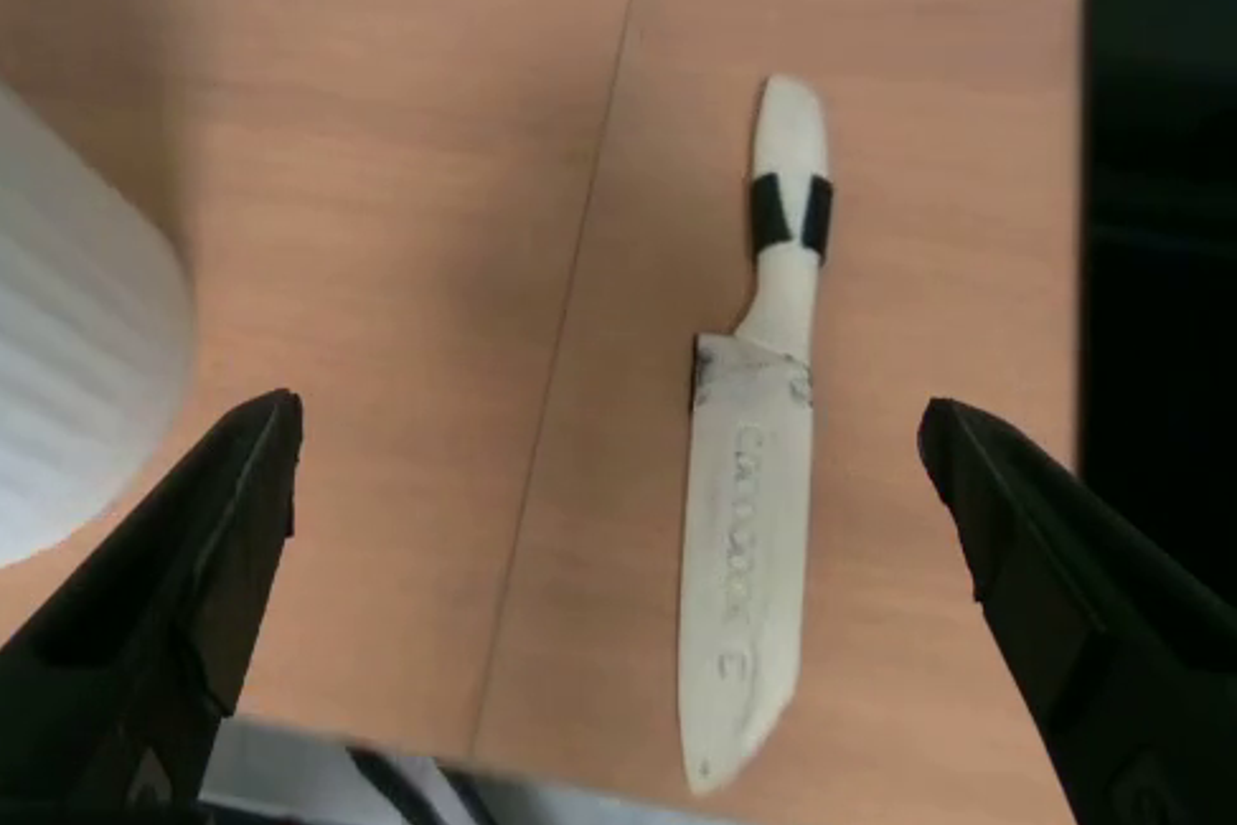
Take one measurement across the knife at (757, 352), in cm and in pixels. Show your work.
Actual size ≈ 25.9 cm
Edges: (728, 780), (777, 76)
Size in pixels = √((777 − 728)² + (780 − 76)²) = 706 px
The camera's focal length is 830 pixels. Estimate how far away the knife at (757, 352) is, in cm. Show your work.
Distance from the camera = focal length × actual size / size in pixels = 830 × 25.9 / 706 = 30.4 cm
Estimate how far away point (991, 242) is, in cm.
31.3
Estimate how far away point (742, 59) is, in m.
0.347
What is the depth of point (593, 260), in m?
0.323
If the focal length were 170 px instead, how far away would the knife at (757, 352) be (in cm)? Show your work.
Distance from the camera = focal length × actual size / size in pixels = 170 × 25.9 / 706 = 6.2 cm
